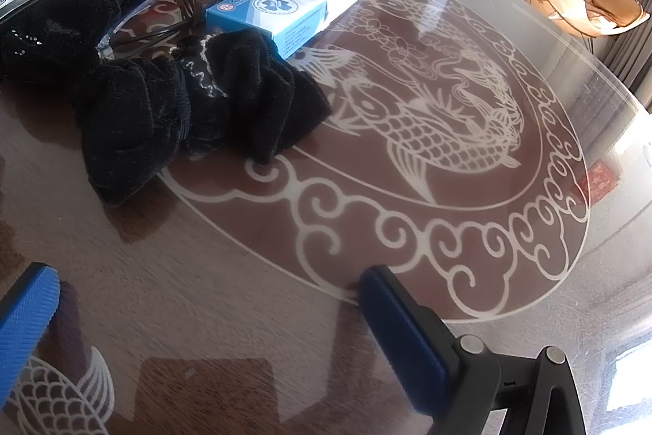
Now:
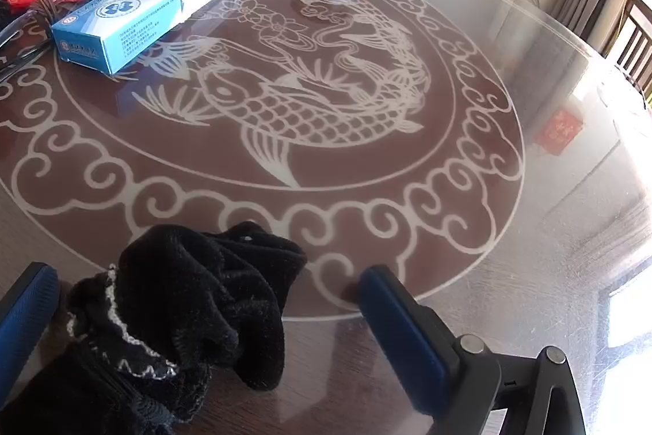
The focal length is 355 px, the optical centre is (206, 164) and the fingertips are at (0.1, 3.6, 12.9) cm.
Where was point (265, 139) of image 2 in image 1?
[406, 156]
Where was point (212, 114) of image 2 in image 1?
[360, 125]
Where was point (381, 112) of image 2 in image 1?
[491, 145]
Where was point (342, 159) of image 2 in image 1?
[465, 183]
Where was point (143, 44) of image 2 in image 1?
[296, 46]
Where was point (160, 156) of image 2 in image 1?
[320, 158]
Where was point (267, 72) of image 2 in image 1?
[401, 93]
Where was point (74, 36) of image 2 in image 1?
[236, 24]
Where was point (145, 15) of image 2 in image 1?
[303, 18]
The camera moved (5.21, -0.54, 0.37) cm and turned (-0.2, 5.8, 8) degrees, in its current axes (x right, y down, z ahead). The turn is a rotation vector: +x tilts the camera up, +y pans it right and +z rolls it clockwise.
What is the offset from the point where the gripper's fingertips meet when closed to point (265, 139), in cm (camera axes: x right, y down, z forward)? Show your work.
Same point in image 1: (406, 156)
Lens distortion: too large to triangulate
Depth ≈ 15.4 cm
Right of the camera = (x − centre x) × depth ÷ focal length = (265 − 206) × 15.4 ÷ 355 = 2.6 cm
Down from the camera = (y − centre y) × depth ÷ focal length = (139 − 164) × 15.4 ÷ 355 = -1.1 cm
From the fingertips = (right, down, depth) − fingertips = (2.6, -1.1, 15.4) − (0.1, 3.6, 12.9) = (2.5, -4.7, 2.5) cm
Between the fingers? no
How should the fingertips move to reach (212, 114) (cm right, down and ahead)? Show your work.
Same point in image 1: (360, 125)
Lens distortion: too large to triangulate
Depth ≈ 16.3 cm
Right of the camera = (x − centre x) × depth ÷ focal length = (212 − 206) × 16.3 ÷ 355 = 0.3 cm
Down from the camera = (y − centre y) × depth ÷ focal length = (114 − 164) × 16.3 ÷ 355 = -2.3 cm
From the fingertips = (right, down, depth) − fingertips = (0.3, -2.3, 16.3) − (0.1, 3.6, 12.9) = (0.2, -5.9, 3.4) cm
Between the fingers? no
